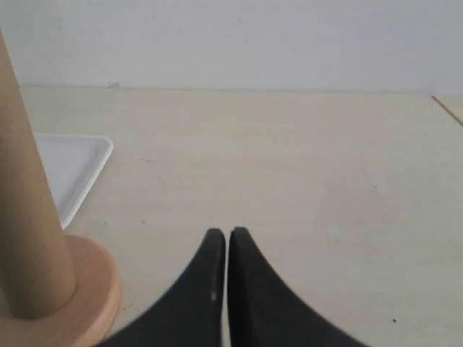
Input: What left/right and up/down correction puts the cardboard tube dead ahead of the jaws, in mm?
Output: left by 131 / down by 91
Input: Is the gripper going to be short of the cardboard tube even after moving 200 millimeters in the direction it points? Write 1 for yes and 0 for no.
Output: 0
